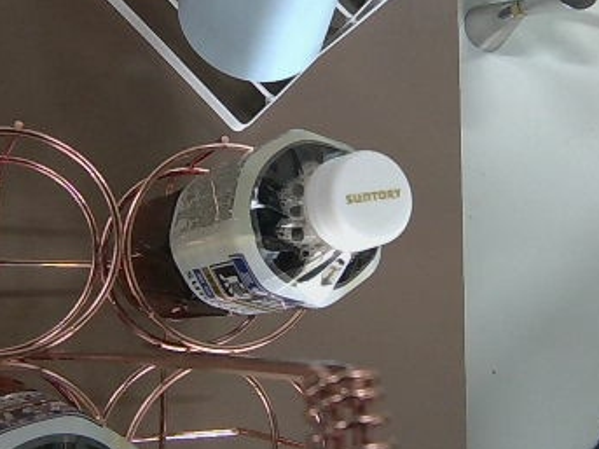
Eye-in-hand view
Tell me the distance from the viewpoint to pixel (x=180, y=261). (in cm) About 36.4 centimetres.
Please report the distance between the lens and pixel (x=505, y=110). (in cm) About 67.0 centimetres.
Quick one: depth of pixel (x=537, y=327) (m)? About 0.654 metres.
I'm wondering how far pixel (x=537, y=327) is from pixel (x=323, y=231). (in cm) About 41.0 centimetres.
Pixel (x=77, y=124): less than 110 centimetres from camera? Yep.
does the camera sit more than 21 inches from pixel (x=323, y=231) Nope.
